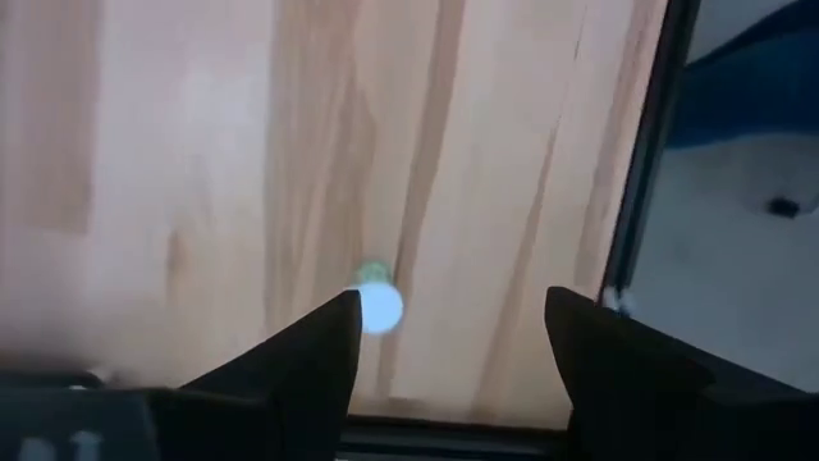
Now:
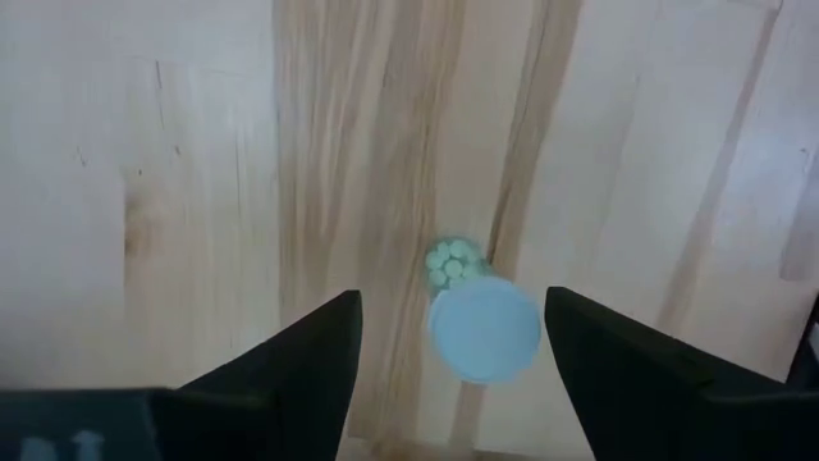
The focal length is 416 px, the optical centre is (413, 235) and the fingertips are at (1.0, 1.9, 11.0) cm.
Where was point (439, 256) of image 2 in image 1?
[364, 272]
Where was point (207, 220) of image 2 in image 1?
[222, 249]
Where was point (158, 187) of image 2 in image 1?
[192, 229]
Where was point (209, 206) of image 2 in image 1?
[224, 240]
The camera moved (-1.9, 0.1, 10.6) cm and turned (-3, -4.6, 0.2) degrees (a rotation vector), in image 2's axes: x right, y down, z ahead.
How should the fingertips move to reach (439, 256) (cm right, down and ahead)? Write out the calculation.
Match in image 1: (364, 272)
Lens distortion: small
Corrected for the turn = (364, 272) rotated by (3, 4.6, -0.2) degrees = (398, 250)
Disparity in x = 398 - 439 = -41 px
Pixels from centre = 398 - 413 = -15 px
Depth = (focal length * move right - pixels from centre * move ahead) / disparity = (416 * (-1.9) - (-15) * 10.6) / (-41) = (-790.4 - (-159)) / (-41) = -631.4 / (-41) = 15.4 cm
Right of the camera = (x - centre x) * depth / focal length = (439 - 413) * 15.4 / 416 = 1.0 cm
Down from the camera = (y - centre y) * depth / focal length = (256 - 235) * 15.4 / 416 = 0.8 cm
Offset = (right, down, depth) - fingertips = (1.0, 0.8, 15.4) - (1.0, 1.9, 11.0) = (0.0, -1.1, 4.4) cm
Between the fingers? no
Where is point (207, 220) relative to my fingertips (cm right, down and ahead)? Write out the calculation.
Match in image 1: (222, 249)
Lens distortion: small
Corrected for the turn = (222, 249) rotated by (3, 4.6, -0.2) degrees = (261, 228)
Disparity in x = 261 - 207 = 54 px
Pixels from centre = 261 - 413 = -152 px
Depth = (focal length * move right - pixels from centre * move ahead) / disparity = (416 * (-1.9) - (-152) * 10.6) / 54 = (-790.4 - (-1611.2)) / 54 = 820.8 / 54 = 15.2 cm
Right of the camera = (x - centre x) * depth / focal length = (207 - 413) * 15.2 / 416 = -7.5 cm
Down from the camera = (y - centre y) * depth / focal length = (220 - 235) * 15.2 / 416 = -0.5 cm
Offset = (right, down, depth) - fingertips = (-7.5, -0.5, 15.2) - (1.0, 1.9, 11.0) = (-8.5, -2.4, 4.2) cm
Between the fingers? no
